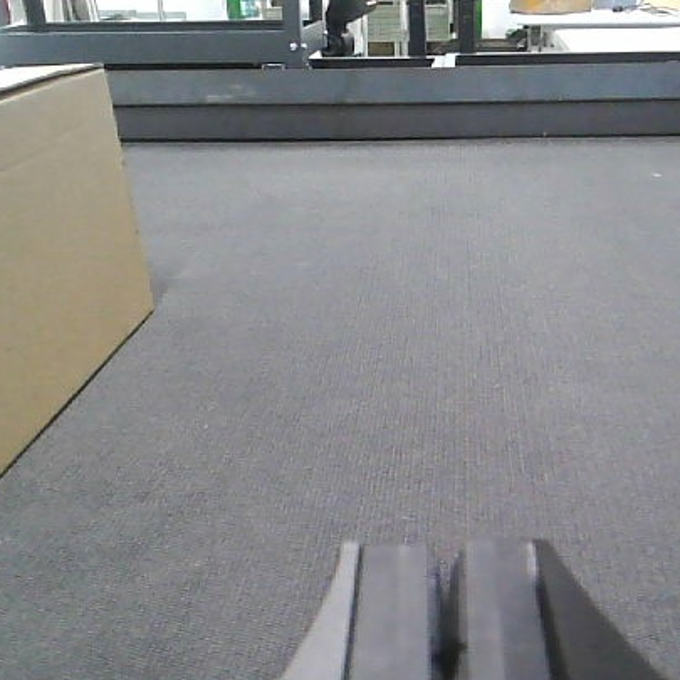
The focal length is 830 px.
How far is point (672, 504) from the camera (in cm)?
35.6
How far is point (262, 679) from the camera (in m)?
0.28
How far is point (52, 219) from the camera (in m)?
0.44
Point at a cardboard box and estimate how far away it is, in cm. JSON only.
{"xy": [0, 267], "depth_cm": 39.5}
